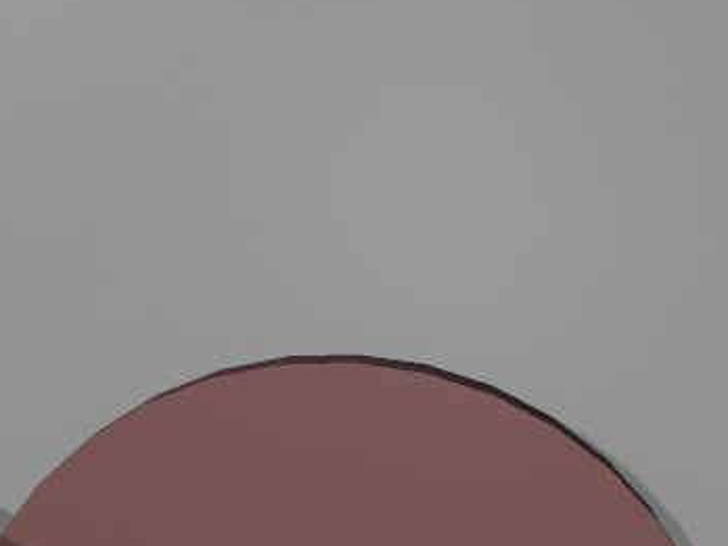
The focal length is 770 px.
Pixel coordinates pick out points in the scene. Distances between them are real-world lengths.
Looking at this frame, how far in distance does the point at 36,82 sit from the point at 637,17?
2.88 inches

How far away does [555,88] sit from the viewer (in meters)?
0.09

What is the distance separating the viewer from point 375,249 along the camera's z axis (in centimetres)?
9.7

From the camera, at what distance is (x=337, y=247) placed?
9.8 centimetres

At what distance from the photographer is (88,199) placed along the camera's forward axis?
10.1 centimetres

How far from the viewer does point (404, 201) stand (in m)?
0.10

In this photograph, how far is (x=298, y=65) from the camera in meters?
0.10

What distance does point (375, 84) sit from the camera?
0.308 feet

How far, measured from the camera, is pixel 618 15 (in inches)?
3.49

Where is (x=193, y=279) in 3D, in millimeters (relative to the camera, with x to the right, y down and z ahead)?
(-21, 1, 101)

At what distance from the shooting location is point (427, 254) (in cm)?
9.6

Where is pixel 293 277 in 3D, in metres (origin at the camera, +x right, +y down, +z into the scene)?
(-0.009, 0.000, 0.099)

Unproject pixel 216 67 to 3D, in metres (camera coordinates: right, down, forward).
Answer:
(-0.018, -0.025, 0.096)
